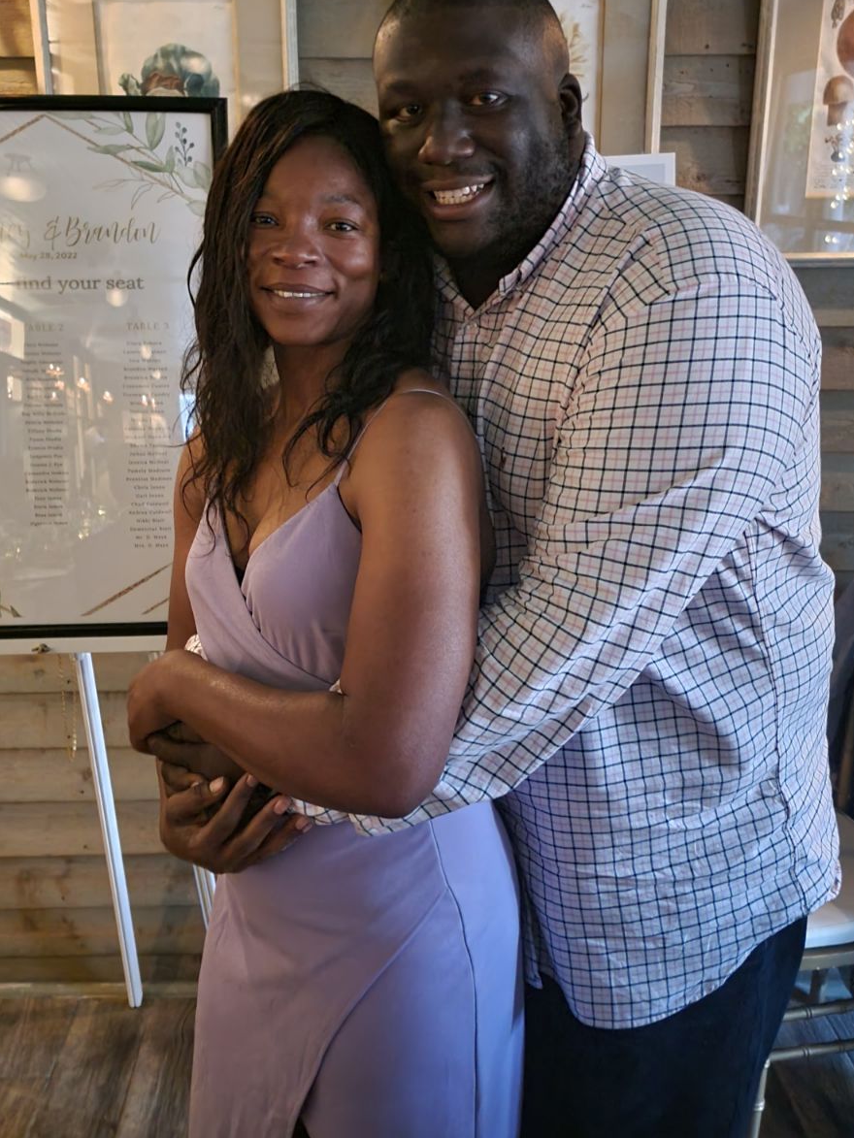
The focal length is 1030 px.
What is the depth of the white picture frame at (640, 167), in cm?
183.0
